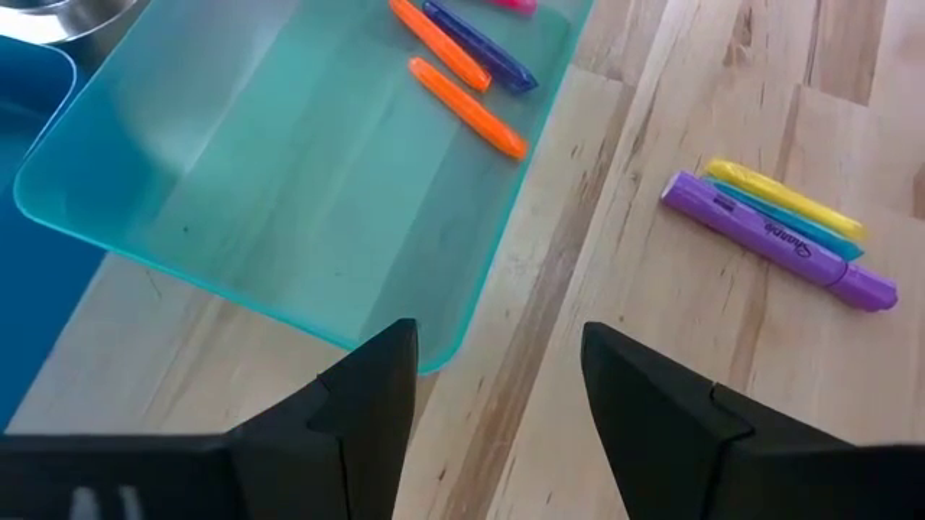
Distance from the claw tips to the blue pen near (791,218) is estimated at 0.215 meters.
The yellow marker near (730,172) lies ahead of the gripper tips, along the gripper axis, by 0.158 meters.
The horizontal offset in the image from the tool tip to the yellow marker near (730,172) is 0.133 meters right.
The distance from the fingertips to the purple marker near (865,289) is 0.220 meters.
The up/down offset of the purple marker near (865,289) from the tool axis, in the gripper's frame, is 0.034 meters down.
